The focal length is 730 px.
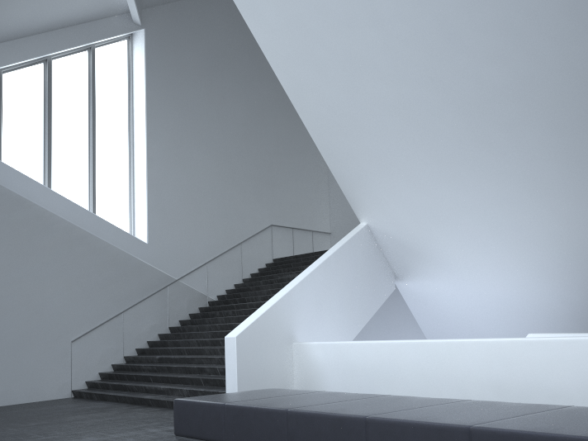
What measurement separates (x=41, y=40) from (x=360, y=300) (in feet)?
31.4

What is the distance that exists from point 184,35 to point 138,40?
1604 mm

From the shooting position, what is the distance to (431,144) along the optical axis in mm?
12814

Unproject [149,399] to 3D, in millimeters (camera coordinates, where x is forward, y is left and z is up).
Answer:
(13932, 2704, -3369)

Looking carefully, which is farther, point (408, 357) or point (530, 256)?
point (530, 256)

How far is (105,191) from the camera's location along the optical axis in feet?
63.4

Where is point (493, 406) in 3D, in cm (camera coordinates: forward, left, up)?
(651, -181, -169)

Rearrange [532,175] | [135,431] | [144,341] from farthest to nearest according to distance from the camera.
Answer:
1. [144,341]
2. [532,175]
3. [135,431]

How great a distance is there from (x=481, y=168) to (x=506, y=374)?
408cm

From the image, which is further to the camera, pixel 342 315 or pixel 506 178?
pixel 342 315

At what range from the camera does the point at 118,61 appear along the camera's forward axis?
20.2 meters

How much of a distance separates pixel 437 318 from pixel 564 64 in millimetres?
10643

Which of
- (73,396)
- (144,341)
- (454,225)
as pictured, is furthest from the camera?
(144,341)

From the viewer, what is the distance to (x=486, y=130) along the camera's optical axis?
11482 millimetres

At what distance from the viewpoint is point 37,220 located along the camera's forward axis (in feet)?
55.6

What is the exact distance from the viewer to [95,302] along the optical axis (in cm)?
1790

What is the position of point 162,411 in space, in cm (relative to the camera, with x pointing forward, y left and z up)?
(1296, 230, -336)

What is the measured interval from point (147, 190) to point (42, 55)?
4.17m

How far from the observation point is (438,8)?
10090mm

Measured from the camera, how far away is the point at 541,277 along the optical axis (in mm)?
13978

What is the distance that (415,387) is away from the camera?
1091cm

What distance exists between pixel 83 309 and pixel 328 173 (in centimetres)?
1161

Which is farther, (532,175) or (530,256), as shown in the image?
(530,256)
